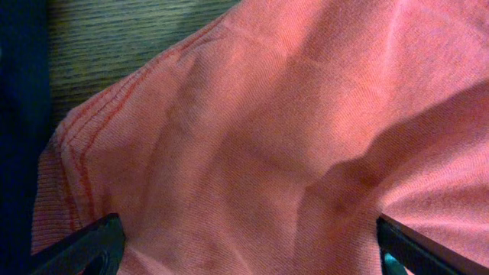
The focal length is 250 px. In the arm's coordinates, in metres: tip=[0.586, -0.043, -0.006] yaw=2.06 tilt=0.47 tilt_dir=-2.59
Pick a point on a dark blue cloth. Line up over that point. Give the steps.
Dark blue cloth: pixel (24, 84)
Spot straight below the gripper: (242, 223)
Gap right in the image ~ -0.079 m
Gap up in the image ~ 0.052 m
Image right, in the arm's axes = (cos(yaw), sin(yaw)) = (cos(2.06), sin(2.06)) = (-0.470, 0.883)
Image up, in the arm's axes = (-sin(yaw), cos(yaw)) = (-0.883, -0.470)
Move = gap right * image right + gap up * image up = -0.079 * (-0.470, 0.883) + 0.052 * (-0.883, -0.470) = (-0.009, -0.094) m
Target = tip + move = (0.586, -0.043) + (-0.009, -0.094) = (0.577, -0.137) m
Length of the move = sqrt((-0.009)**2 + (-0.094)**2) = 0.094 m
Already lined up (within 0.02 m)? 0.094 >= 0.02, so no
